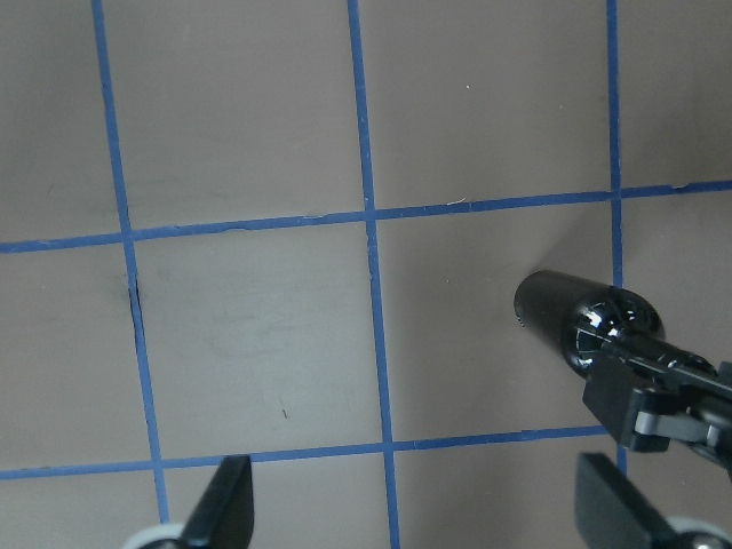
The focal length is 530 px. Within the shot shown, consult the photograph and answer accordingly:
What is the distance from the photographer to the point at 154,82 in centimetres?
50.4

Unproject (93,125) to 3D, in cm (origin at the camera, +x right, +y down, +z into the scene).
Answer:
(-26.8, -14.3, 50.9)

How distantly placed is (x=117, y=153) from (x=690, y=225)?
0.564 meters

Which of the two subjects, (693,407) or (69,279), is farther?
(69,279)

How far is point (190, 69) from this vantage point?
1.649 feet

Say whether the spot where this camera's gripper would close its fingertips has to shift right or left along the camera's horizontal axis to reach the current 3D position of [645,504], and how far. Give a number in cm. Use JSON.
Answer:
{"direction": "right", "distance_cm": 4.9}

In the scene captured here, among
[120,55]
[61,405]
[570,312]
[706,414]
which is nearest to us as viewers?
[706,414]

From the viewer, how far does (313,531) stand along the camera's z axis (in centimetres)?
55.8

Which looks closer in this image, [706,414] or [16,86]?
[706,414]

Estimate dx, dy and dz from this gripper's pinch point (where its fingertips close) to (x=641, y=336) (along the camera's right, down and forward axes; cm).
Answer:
(16.0, -1.8, 17.5)

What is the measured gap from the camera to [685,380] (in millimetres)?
281

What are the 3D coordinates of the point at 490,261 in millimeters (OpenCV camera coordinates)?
(118, -12, 523)

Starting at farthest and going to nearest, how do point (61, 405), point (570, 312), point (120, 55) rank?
point (61, 405) → point (120, 55) → point (570, 312)

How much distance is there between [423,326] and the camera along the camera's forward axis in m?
0.532

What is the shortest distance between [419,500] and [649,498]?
0.787 ft

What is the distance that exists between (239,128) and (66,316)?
0.844ft

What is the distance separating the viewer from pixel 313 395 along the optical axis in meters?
0.541

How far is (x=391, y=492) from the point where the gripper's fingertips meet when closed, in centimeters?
42.7

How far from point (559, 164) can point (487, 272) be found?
0.411 feet

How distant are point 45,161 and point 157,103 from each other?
125 millimetres

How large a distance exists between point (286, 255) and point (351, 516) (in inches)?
11.11

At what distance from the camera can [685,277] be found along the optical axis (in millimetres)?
524

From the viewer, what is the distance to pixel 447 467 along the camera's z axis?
0.548 metres

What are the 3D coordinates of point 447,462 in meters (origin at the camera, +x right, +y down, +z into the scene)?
(0.079, 0.196, 0.548)

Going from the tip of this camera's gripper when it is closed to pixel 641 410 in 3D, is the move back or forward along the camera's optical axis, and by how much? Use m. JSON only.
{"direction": "forward", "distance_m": 0.123}

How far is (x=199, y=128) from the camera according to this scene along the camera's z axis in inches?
20.05
